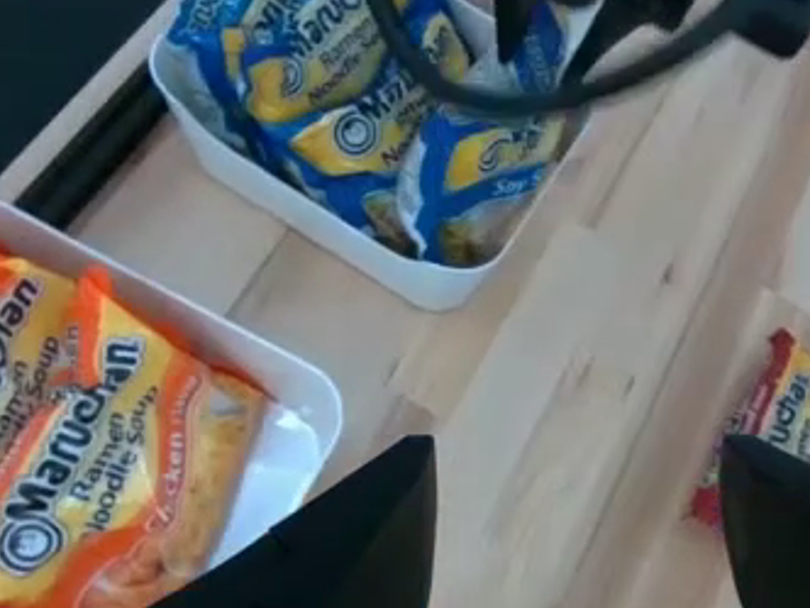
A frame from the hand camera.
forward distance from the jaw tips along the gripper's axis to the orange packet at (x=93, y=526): 162 millimeters.
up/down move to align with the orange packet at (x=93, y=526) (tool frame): 117 millimeters down.
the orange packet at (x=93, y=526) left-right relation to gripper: Left.
